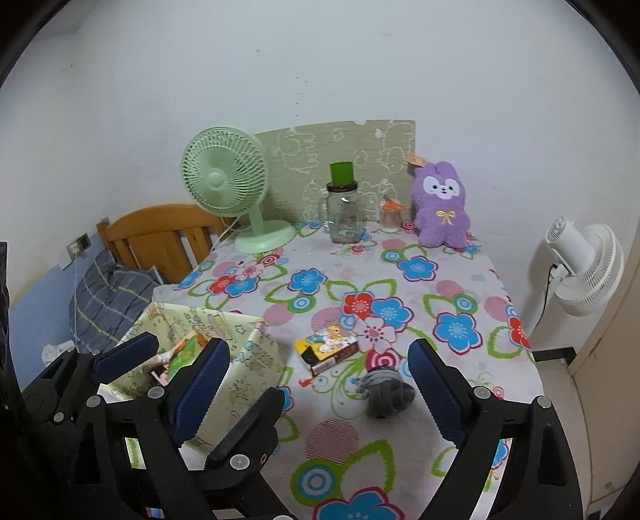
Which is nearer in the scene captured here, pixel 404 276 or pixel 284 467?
pixel 284 467

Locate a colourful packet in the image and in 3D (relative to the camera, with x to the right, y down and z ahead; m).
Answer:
[186, 354], at (-0.152, 0.093, 0.245)

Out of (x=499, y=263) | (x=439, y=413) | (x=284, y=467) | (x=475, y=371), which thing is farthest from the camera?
(x=499, y=263)

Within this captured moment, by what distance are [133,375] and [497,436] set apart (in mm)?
381

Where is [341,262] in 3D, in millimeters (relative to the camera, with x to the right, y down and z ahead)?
(50, -24, 519)

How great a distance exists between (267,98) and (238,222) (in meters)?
0.42

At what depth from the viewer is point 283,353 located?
33.9 centimetres

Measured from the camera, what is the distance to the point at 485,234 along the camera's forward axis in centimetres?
60.6

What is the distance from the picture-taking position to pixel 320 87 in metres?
0.50

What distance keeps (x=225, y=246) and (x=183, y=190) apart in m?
0.33

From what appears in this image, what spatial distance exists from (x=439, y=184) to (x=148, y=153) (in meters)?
0.98

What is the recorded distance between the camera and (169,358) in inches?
11.13

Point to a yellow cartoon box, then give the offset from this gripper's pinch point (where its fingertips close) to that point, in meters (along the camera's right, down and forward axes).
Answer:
(325, 348), offset (0.009, 0.060, 0.180)

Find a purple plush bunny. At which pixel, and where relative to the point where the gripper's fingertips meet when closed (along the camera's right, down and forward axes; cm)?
[439, 204], offset (27.2, -19.3, 36.1)

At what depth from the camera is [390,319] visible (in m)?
0.37

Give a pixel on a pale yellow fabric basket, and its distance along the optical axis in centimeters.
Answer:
(248, 360), 22.4 centimeters

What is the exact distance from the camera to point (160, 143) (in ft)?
2.18

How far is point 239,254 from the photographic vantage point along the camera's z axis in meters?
0.62

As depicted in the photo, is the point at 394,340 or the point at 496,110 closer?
the point at 394,340

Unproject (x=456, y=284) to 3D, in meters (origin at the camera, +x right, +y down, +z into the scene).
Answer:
(0.258, 0.019, 0.407)

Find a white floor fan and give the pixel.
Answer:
(579, 272)

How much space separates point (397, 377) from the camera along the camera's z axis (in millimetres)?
242
